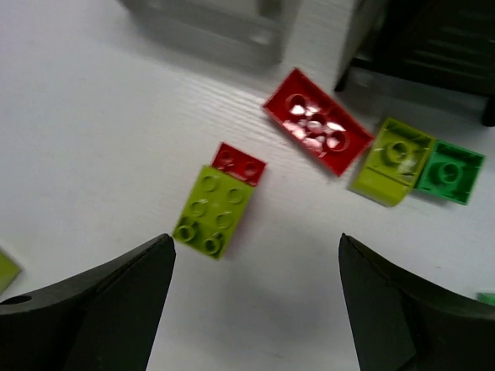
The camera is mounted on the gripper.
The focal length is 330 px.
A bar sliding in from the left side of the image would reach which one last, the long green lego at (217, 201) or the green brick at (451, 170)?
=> the green brick
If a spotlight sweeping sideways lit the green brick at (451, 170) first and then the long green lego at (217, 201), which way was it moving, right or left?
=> left
